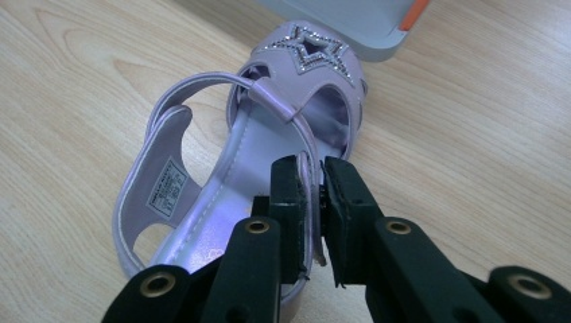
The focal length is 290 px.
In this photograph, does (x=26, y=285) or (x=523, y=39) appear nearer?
(x=26, y=285)

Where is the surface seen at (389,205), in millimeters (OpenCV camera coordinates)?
(57, 24, 158)

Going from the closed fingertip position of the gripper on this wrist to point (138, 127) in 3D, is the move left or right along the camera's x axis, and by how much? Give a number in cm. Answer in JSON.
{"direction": "left", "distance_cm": 9.2}

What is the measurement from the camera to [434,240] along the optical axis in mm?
152

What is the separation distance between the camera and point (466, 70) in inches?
8.11

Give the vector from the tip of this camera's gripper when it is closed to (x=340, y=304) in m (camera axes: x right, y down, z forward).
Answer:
(0.017, 0.061, 0.025)

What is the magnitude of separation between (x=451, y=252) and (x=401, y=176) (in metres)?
0.046

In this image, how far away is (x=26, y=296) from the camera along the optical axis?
129mm

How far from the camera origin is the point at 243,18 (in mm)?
208

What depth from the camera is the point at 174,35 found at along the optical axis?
0.195m

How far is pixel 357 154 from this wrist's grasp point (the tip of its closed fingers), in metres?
0.067

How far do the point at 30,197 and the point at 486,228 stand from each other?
0.781ft

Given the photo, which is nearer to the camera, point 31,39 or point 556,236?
point 556,236

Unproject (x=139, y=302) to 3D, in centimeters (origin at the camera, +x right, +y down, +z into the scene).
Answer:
(-2.5, 2.4, 5.0)

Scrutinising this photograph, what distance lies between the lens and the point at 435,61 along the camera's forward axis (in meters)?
0.207

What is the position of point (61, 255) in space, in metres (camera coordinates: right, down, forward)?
(-0.104, 0.044, 0.135)

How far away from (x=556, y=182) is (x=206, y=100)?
0.707 feet

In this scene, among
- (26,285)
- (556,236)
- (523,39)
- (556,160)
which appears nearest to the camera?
(26,285)

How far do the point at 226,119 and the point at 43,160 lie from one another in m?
0.098

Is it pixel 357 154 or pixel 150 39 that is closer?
pixel 357 154

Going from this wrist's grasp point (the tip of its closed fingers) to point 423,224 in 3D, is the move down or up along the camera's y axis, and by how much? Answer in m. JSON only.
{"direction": "down", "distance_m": 0.027}

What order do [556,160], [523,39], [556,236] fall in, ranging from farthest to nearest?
[523,39], [556,160], [556,236]

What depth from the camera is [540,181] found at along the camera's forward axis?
173 millimetres

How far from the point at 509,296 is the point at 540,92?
0.220 meters

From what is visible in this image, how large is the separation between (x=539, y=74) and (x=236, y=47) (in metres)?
0.218

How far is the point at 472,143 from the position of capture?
18.0cm

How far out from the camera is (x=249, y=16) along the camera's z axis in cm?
20.9
